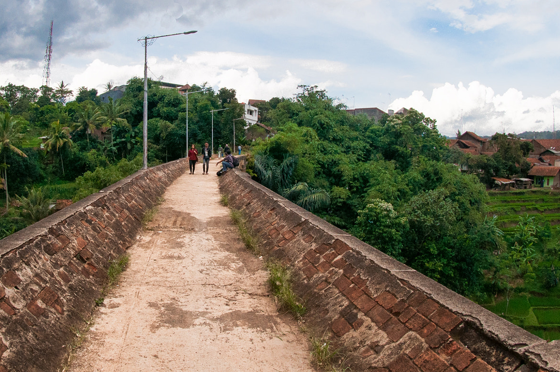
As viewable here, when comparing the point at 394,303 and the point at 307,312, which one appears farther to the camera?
the point at 307,312

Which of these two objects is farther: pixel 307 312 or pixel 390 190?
pixel 390 190

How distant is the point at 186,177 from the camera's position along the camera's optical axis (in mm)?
17075

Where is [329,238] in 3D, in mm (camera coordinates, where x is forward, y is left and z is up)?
(4864, -456, -507)

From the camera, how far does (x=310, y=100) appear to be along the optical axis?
33.2 metres

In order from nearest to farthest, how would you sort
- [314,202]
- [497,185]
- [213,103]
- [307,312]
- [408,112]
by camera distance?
1. [307,312]
2. [314,202]
3. [408,112]
4. [213,103]
5. [497,185]

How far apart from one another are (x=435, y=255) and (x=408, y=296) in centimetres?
1708

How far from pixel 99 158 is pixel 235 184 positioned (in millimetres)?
32134

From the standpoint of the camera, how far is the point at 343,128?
23711 millimetres

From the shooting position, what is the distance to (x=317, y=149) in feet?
62.0

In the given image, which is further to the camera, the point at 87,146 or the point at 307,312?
the point at 87,146

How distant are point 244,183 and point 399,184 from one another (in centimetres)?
1081

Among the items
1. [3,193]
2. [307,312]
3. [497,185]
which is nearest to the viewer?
[307,312]

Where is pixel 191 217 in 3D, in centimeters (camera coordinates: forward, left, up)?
(859, 165, -58)

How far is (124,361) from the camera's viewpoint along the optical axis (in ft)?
10.9

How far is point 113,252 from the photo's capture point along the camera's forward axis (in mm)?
5564

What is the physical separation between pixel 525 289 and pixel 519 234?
3.87 meters

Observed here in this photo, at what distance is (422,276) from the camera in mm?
3633

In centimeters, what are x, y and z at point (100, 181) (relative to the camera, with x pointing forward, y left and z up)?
(2122, 848, 17)

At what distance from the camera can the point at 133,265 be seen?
553 cm

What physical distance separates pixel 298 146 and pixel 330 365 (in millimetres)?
13283

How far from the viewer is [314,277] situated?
180 inches

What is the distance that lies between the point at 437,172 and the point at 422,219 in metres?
5.70
